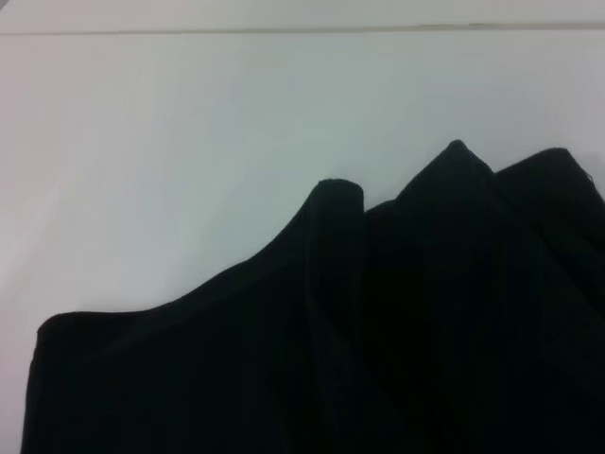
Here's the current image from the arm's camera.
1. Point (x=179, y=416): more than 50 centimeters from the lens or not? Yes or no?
no
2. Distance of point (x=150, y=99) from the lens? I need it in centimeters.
roughly 44.1 centimeters
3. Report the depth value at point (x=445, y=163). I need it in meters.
roughly 0.279 meters
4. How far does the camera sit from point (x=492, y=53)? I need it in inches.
roughly 12.6 inches
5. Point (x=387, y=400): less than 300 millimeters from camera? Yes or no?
yes
